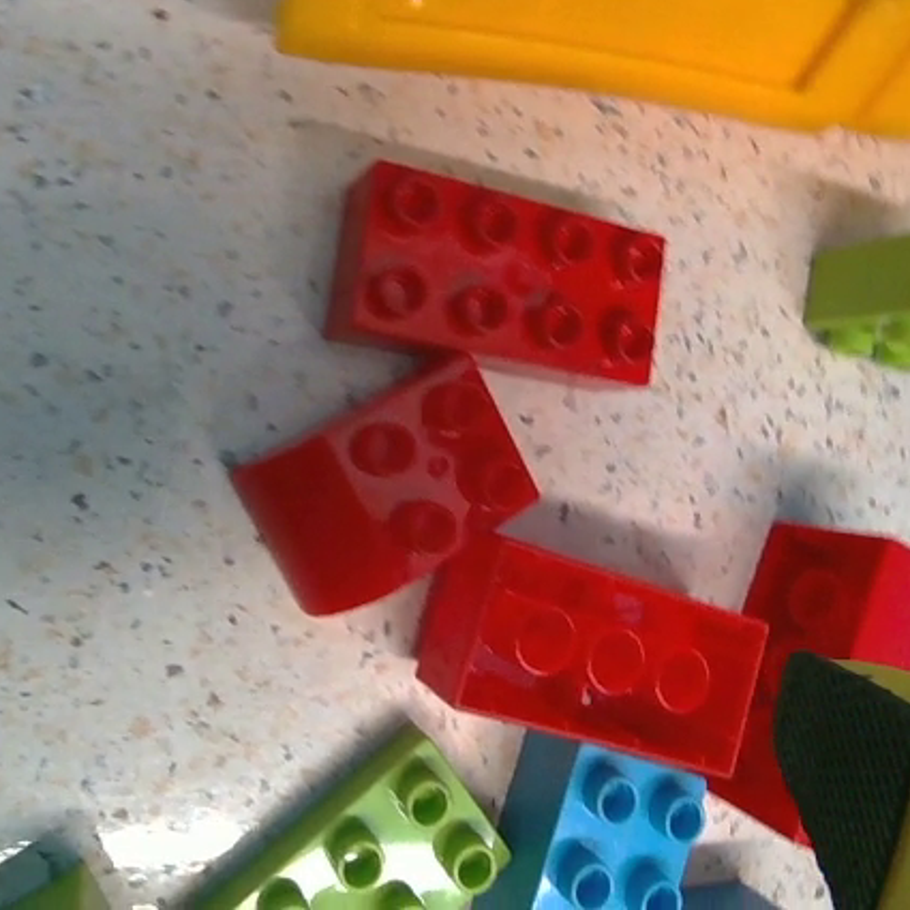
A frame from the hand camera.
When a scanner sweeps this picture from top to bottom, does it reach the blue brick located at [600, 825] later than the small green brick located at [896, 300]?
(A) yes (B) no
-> (A)
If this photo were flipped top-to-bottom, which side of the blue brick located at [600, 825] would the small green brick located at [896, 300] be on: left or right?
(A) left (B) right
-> (B)
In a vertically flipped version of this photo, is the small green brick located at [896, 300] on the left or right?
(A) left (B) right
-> (B)
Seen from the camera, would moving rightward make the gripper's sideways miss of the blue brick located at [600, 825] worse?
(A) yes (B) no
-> (B)
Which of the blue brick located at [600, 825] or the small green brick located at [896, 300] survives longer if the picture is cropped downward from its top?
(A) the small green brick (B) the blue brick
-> (B)
